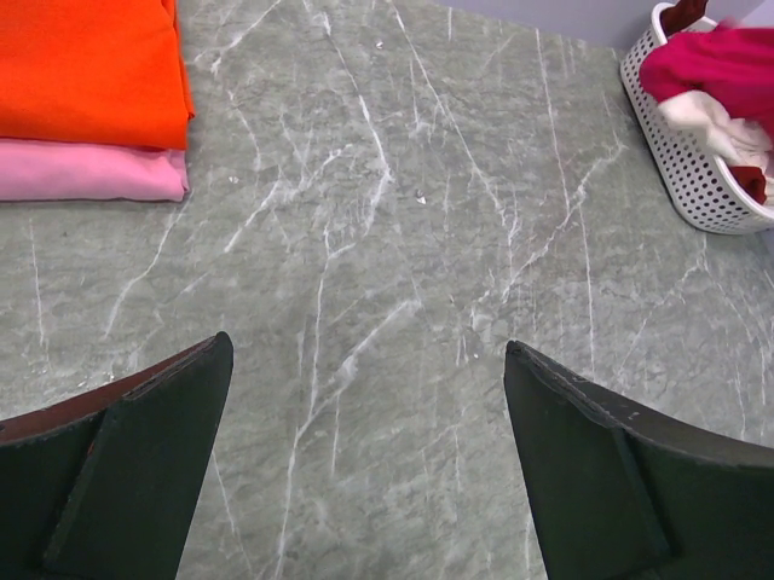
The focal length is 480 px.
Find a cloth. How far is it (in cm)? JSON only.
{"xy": [39, 169], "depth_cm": 29.9}
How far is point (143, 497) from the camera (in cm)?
9.6
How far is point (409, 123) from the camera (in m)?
0.49
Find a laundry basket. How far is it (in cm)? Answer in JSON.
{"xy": [705, 192], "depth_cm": 59.6}
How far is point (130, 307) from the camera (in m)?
0.32
